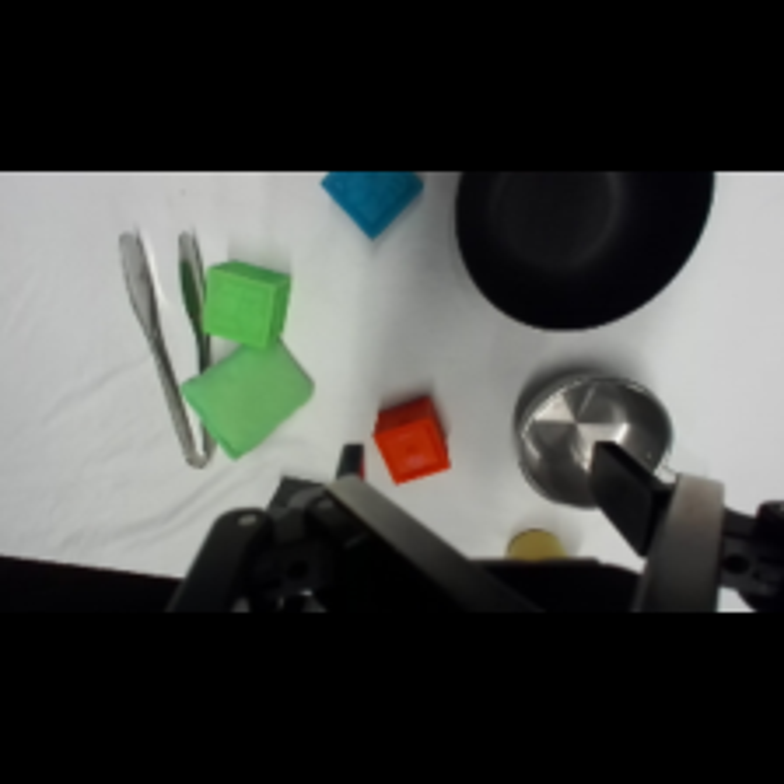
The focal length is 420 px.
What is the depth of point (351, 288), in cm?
39.2
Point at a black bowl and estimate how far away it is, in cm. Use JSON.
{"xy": [582, 243], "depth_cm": 36.4}
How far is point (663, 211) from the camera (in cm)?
32.6
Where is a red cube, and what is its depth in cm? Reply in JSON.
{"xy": [411, 439], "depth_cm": 39.1}
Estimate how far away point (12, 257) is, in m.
0.397
